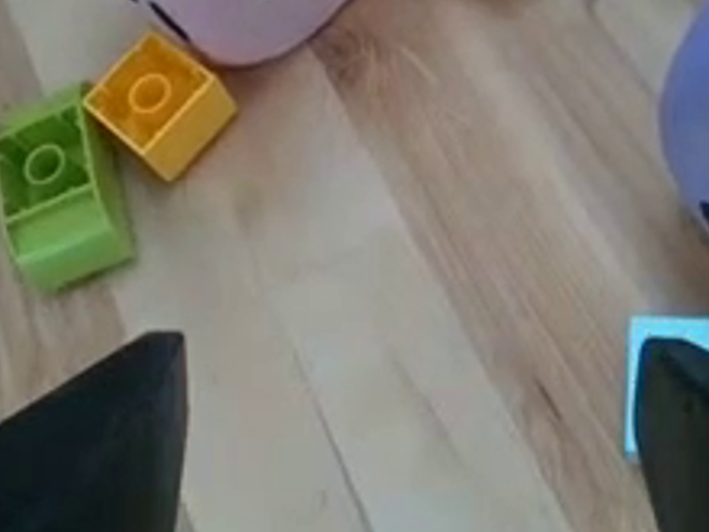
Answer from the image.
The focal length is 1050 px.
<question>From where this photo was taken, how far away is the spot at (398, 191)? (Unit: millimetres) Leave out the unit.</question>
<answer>299</answer>
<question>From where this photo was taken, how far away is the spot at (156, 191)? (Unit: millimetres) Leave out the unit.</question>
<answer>322</answer>
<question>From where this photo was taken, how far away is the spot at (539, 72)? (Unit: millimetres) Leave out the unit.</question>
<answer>301</answer>
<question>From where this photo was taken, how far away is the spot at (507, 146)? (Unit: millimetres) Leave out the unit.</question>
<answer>295</answer>
